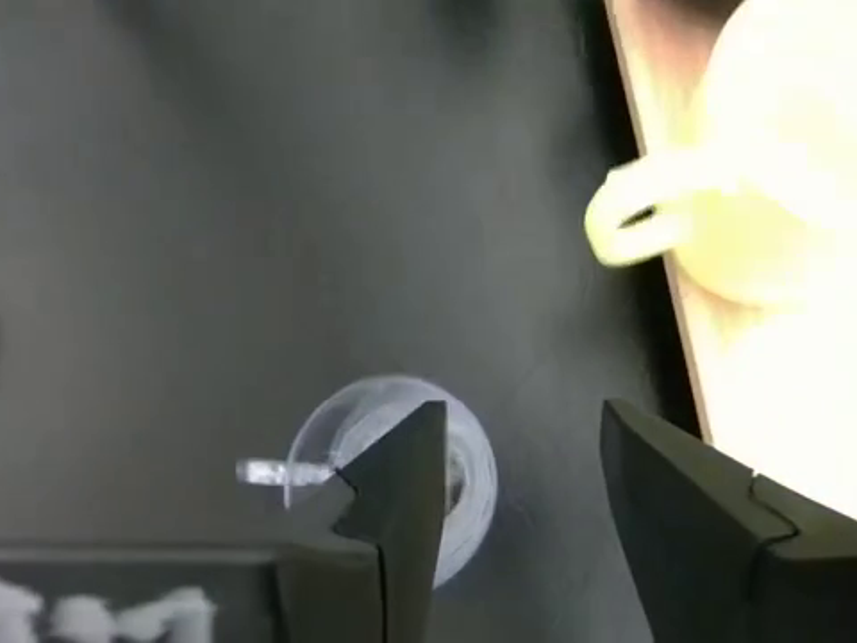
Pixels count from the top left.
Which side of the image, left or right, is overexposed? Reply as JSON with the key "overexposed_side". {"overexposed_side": "right"}
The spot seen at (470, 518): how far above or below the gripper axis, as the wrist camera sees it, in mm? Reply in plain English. In the tool frame, the up-or-down offset from the tool line to the spot seen at (470, 518) is 119 millimetres down.
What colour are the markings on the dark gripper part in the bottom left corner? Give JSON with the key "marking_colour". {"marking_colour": "white"}
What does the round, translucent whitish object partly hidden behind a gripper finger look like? It looks like a roll of clear tape.
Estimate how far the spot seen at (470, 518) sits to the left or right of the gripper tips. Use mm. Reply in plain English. The horizontal offset in the image from the tool tip to the spot seen at (470, 518) is 10 millimetres to the left.
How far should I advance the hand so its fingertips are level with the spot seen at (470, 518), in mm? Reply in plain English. Along the gripper's pointing direction, the spot seen at (470, 518) lies ahead of the fingertips by 119 millimetres.
